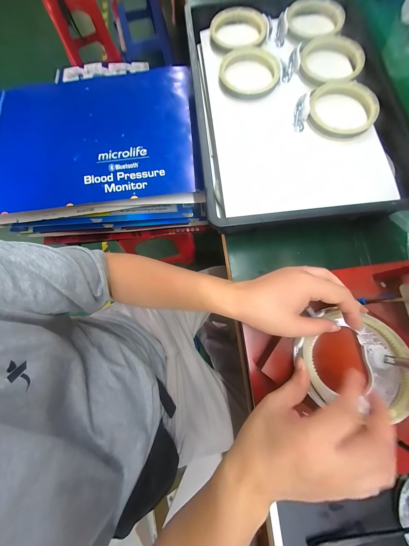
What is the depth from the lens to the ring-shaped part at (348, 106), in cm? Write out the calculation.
Opposite edges: (309, 109), (379, 109)
Physical span across the view ≈ 13.5 cm
Span in the image = 379 − 309 = 70 px
Focal length ≈ 180 px
Distance = focal length × physical span ÷ span in the image = 180 × 13.5 ÷ 70 = 34.7 cm
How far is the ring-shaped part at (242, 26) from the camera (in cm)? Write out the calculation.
Opposite edges: (209, 29), (267, 29)
Physical span across the view ≈ 13.0 cm
Span in the image = 267 − 209 = 58 px
Distance = focal length × physical span ÷ span in the image = 180 × 13.0 ÷ 58 = 40.3 cm
